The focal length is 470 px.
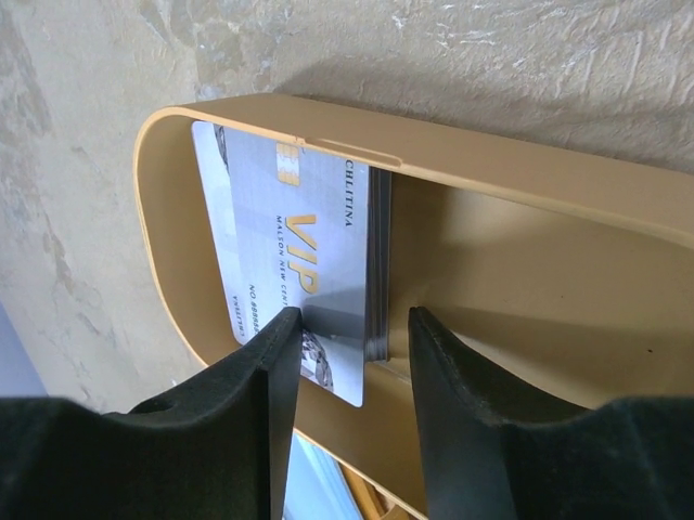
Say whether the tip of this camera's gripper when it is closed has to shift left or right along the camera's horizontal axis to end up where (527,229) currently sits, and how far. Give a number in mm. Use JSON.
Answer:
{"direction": "right", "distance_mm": 45}

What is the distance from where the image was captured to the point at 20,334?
59.2 centimetres

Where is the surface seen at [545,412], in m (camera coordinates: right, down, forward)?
(0.031, 0.023, 0.071)

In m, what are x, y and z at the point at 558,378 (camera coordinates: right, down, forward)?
(0.061, 0.034, 0.132)

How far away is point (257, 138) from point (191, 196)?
0.173ft

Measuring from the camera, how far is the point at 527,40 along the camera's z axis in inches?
4.28

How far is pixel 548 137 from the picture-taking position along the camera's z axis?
11.4 cm

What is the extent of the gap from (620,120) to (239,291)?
0.13 m

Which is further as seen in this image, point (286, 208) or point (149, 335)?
point (149, 335)

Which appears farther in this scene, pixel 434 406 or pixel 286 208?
pixel 286 208

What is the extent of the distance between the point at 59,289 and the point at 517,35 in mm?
430

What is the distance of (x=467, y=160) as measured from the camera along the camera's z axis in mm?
93

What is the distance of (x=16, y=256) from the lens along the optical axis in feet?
1.51

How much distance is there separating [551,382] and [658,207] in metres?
0.07

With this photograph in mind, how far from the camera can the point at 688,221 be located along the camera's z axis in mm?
69

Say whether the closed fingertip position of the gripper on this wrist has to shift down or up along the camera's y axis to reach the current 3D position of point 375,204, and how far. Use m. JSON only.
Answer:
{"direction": "up", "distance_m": 0.032}

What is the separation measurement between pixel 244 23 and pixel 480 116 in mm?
92

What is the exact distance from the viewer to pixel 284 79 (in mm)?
160

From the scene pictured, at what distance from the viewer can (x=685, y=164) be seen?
9.8 cm

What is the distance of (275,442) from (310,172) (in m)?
0.07

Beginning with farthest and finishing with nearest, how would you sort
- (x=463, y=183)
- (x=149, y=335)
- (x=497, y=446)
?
(x=149, y=335), (x=463, y=183), (x=497, y=446)

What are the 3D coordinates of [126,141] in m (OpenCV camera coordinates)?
(-0.113, -0.061, 0.243)

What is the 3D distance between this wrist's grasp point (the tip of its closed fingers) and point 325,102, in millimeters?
69

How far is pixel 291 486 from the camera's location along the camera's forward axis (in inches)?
9.86

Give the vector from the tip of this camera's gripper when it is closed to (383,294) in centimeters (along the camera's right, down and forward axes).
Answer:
(0.9, -0.7, 0.1)

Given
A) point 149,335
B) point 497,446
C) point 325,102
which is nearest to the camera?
point 497,446

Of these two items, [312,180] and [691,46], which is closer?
[691,46]
